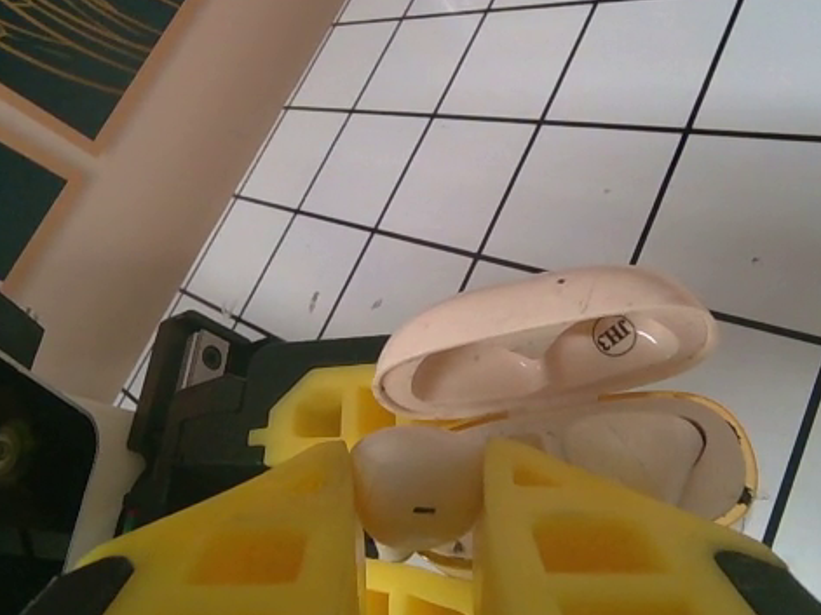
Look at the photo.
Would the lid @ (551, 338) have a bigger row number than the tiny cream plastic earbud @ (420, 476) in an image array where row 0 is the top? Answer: No.
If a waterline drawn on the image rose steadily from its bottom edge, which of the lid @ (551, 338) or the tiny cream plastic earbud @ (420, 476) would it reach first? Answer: The tiny cream plastic earbud.
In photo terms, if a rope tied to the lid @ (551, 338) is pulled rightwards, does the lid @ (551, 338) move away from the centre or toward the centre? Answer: Away from the centre.
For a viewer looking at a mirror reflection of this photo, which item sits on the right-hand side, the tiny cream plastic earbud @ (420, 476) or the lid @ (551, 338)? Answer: The tiny cream plastic earbud.
